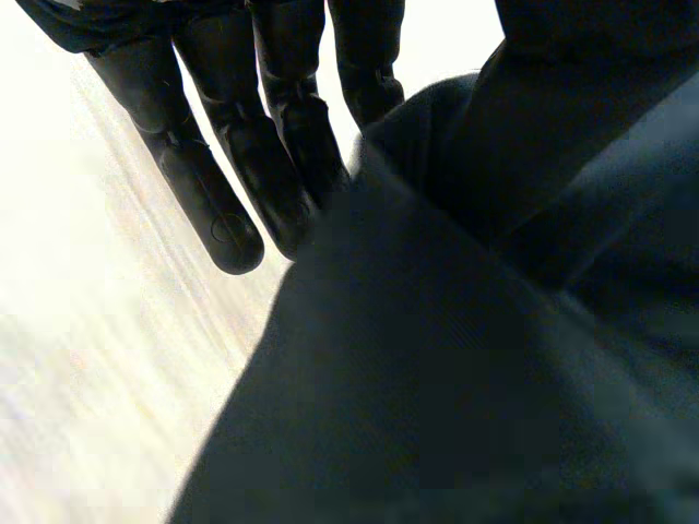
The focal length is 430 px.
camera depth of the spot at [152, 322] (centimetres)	48
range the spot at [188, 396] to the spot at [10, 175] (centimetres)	29
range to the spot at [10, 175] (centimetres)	43
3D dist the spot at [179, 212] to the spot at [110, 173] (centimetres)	8
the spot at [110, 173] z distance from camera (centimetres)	48
